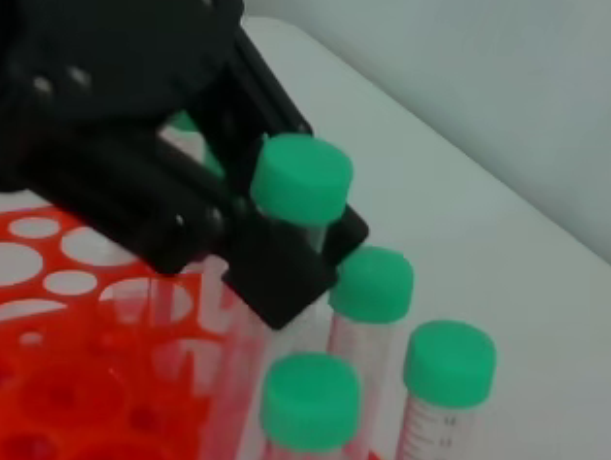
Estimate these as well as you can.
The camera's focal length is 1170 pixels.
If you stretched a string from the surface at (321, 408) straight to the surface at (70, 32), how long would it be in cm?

roughly 9.1 centimetres

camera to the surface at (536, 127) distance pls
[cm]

Approximately 55.8 centimetres.

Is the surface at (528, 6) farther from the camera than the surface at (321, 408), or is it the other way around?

The surface at (528, 6), it's more distant.

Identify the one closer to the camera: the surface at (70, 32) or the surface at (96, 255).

The surface at (70, 32), I think.

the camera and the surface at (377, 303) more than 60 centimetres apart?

no

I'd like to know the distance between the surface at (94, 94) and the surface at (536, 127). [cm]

Just about 37.0 centimetres.

